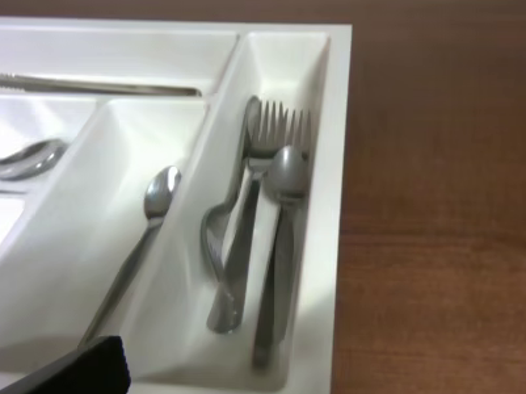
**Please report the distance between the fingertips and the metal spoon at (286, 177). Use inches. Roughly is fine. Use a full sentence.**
Distance from the claw tips to the metal spoon at (286, 177) is estimated at 8 inches.

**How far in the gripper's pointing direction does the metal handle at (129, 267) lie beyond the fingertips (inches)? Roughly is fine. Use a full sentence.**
The forward distance from the fingertips along the gripper's pointing direction to the metal handle at (129, 267) is 6 inches.

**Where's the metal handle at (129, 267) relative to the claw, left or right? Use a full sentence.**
With respect to the fingers, the metal handle at (129, 267) is located on the left.

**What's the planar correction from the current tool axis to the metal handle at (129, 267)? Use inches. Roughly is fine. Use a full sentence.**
The alignment correction needed for the metal handle at (129, 267) in the gripper's own frame is 5 inches to the left and 3 inches down.

